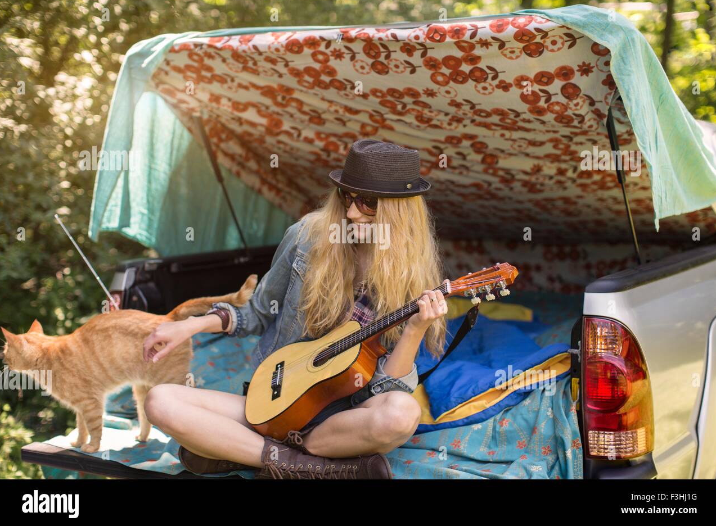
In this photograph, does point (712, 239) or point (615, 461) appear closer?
point (615, 461)

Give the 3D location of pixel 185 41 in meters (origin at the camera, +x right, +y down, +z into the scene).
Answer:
(-0.78, -0.99, 3.10)

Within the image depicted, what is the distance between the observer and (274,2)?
6942mm

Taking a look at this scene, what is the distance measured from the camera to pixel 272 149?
4.31 m

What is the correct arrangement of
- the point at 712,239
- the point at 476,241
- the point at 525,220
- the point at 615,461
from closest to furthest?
the point at 615,461 → the point at 712,239 → the point at 525,220 → the point at 476,241

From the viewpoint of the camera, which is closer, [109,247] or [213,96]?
[213,96]

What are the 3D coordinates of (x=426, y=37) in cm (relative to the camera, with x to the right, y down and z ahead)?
(25, -84, 257)

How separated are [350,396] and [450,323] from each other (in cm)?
188

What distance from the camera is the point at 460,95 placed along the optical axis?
2.95m

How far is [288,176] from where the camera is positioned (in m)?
4.78

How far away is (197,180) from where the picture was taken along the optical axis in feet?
13.7

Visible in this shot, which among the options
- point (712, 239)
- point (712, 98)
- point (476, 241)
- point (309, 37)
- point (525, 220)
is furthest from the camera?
point (712, 98)

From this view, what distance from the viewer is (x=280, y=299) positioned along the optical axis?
116 inches

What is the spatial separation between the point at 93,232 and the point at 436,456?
2043 millimetres

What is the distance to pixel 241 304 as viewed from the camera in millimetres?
2920

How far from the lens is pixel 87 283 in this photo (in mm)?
5747

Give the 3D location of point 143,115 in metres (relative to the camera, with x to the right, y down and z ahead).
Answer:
(-1.15, -0.79, 3.70)

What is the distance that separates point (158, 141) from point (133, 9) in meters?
2.74

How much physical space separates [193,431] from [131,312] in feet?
2.08

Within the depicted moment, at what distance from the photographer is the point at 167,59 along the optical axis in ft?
10.7

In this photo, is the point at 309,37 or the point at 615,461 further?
the point at 309,37

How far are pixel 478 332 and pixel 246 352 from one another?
4.55 feet
